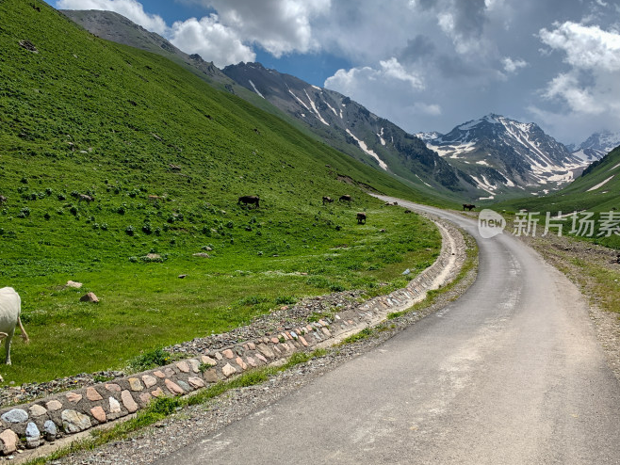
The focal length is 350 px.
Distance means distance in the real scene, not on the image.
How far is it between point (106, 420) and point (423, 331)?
611 inches

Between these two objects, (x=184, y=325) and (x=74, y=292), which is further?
(x=74, y=292)

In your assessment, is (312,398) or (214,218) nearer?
(312,398)

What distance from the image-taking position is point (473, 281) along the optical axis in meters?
34.2

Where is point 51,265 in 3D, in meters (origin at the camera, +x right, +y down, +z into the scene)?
(-19.64, 2.52, 26.93)

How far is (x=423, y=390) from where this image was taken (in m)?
12.6

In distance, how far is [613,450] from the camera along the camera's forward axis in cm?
916

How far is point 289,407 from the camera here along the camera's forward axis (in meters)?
11.7

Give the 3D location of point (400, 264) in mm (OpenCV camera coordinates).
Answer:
(9722, 3452, 38052)

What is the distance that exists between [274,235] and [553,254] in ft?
127

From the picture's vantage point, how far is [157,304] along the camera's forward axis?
2080cm

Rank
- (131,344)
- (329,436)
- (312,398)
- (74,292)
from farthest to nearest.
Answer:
1. (74,292)
2. (131,344)
3. (312,398)
4. (329,436)

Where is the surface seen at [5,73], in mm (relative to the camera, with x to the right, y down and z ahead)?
(-52459, -27344, 60116)

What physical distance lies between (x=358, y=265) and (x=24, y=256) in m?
28.3

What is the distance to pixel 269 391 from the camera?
13.1 metres

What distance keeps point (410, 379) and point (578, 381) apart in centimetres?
614

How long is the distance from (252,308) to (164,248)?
18.5 metres

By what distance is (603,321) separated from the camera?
21541 millimetres

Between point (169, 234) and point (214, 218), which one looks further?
point (214, 218)

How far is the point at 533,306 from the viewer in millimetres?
25350

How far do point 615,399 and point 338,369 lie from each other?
947 centimetres

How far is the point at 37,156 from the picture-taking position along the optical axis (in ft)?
153

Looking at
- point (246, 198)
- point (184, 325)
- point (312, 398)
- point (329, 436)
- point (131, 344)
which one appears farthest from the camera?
point (246, 198)
